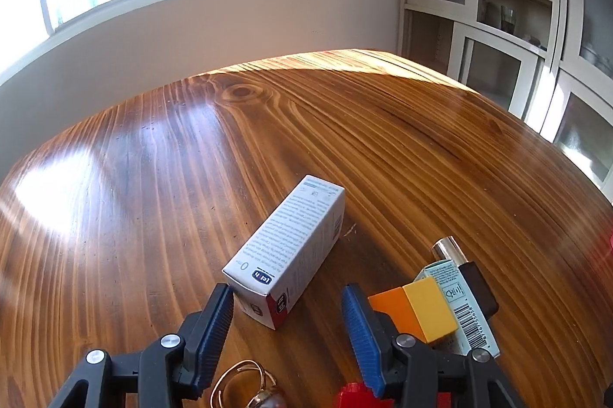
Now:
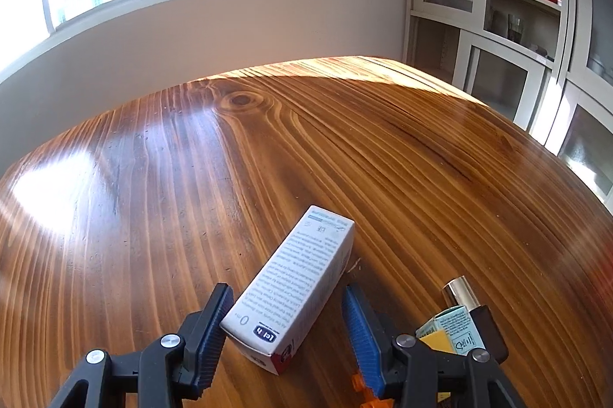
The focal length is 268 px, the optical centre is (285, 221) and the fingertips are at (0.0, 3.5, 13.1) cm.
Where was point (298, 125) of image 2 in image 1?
[296, 112]
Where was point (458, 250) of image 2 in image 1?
[447, 218]
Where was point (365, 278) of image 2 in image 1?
[360, 241]
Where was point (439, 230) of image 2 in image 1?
[429, 200]
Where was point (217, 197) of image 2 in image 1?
[224, 178]
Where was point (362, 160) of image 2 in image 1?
[356, 141]
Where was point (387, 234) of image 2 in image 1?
[380, 204]
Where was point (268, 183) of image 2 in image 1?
[270, 163]
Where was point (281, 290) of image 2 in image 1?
[278, 241]
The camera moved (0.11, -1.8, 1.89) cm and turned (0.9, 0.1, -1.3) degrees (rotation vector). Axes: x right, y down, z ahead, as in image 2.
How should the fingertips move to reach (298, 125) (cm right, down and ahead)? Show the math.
Match in image 1: (296, 112)
Lens distortion: small
With the camera's turn undone = (296, 112) rotated by (-0.9, -0.1, 1.3) degrees = (298, 117)
Shift in y = 117 - 125 = -8 px, too small to triangulate
Estimated depth: about 29.4 cm
Right of the camera: about 1.5 cm
Down from the camera: about -11.1 cm
Offset = (right, down, depth) - fingertips = (1.5, -11.1, 29.4) - (0.0, 3.5, 13.1) = (1.5, -14.6, 16.3) cm
Between the fingers? no
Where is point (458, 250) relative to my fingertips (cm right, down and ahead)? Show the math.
Match in image 1: (447, 218)
Lens distortion: too large to triangulate
Estimated depth: about 16.5 cm
Right of the camera: about 12.6 cm
Down from the camera: about 2.1 cm
Offset = (right, down, depth) - fingertips = (12.6, 2.1, 16.5) - (0.0, 3.5, 13.1) = (12.6, -1.4, 3.4) cm
Between the fingers? no
